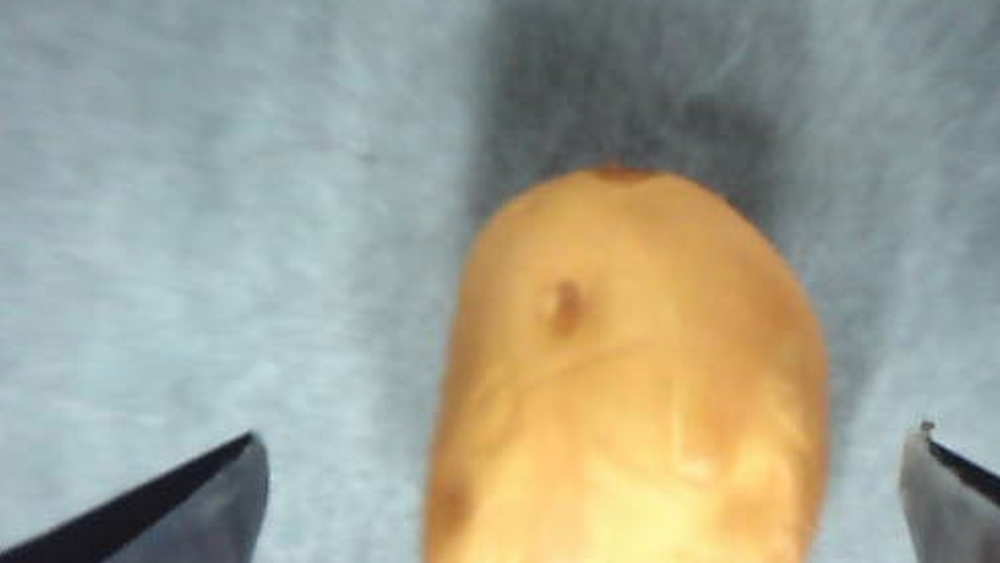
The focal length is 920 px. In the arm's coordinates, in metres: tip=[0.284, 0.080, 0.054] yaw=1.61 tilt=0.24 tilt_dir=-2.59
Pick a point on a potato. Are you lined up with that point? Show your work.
Potato: pixel (631, 455)
Spot straight below the gripper: (599, 456)
Error right in the image ≈ 0.006 m
Error up in the image ≈ 0.009 m
Image right, in the arm's axes = (cos(yaw), sin(yaw)) = (cos(1.61), sin(1.61)) = (-0.039, 0.999)
Image up, in the arm's axes = (-sin(yaw), cos(yaw)) = (-0.999, -0.039)
Move = error right · image right + error up · image up = 0.006 · (-0.039, 0.999) + 0.009 · (-0.999, -0.039) = (-0.009, 0.006) m
New position = tip + move = (0.284, 0.080) + (-0.009, 0.006) = (0.275, 0.086) m
Length of the move = √((-0.009)² + 0.006²) = 0.011 m
Lined up (within 0.02 m)? 0.011 < 0.02, so yes
